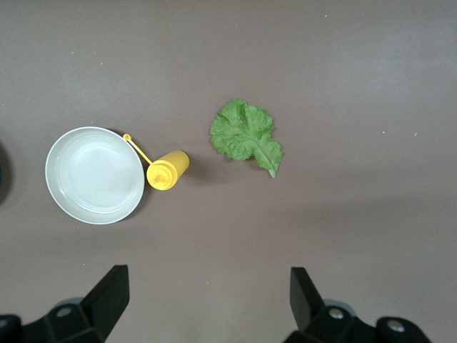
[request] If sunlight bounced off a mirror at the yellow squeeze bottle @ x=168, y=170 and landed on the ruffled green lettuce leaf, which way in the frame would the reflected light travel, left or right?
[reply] Right
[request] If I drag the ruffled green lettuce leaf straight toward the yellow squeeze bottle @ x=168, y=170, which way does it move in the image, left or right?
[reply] Left
